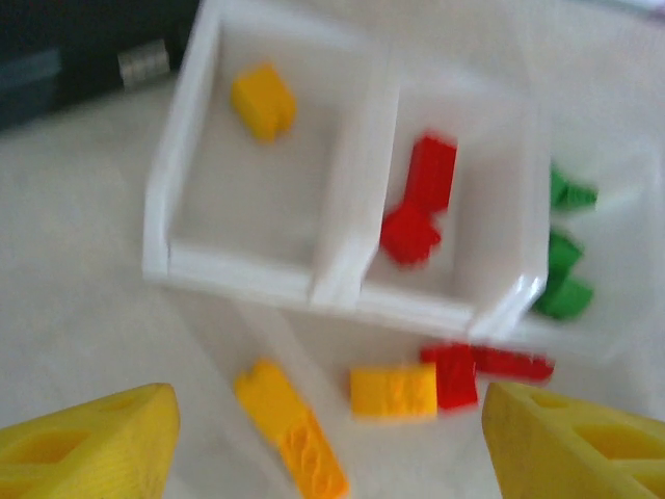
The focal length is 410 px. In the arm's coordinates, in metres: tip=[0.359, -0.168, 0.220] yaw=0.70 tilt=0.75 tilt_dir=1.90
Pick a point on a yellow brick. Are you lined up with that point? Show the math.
Yellow brick: pixel (262, 100)
Going straight down, the gripper lands at: (236, 368)
Offset right in the picture ≈ 0.006 m
Offset up in the picture ≈ 0.183 m
Picture right, in the arm's axes = (cos(yaw), sin(yaw)) = (cos(0.70), sin(0.70)) = (0.765, 0.644)
Picture up, in the arm's axes = (-sin(yaw), cos(yaw)) = (-0.644, 0.765)
Move = offset right × picture right + offset up × picture up = 0.006 × (0.765, 0.644) + 0.183 × (-0.644, 0.765) = (-0.113, 0.144) m
New position = tip + move = (0.359, -0.168) + (-0.113, 0.144) = (0.246, -0.024) m
Distance to move = √((-0.113)² + 0.144²) = 0.183 m
Lined up (within 0.02 m)? 0.183 ≥ 0.02, so no
